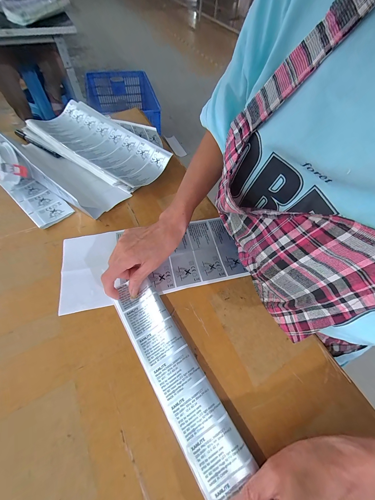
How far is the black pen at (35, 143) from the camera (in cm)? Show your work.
Edge pixels: (14, 130), (57, 158)
Real size parallel to the image plane ≈ 11.6 cm
Size in pixels = √((57 - 14)² + (158 - 130)²) = 51 px
Focal length ≈ 200 px
Distance from the camera = focal length × real size / size in pixels = 200 × 11.6 / 51 = 45.5 cm
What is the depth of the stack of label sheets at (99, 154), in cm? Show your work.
Edge pixels: (31, 120), (143, 186)
Real size parallel to the image plane ≈ 28.6 cm
Size in pixels = √((143 - 31)² + (186 - 120)²) = 130 px
Distance from the camera = focal length × real size / size in pixels = 200 × 28.6 / 130 = 44.0 cm
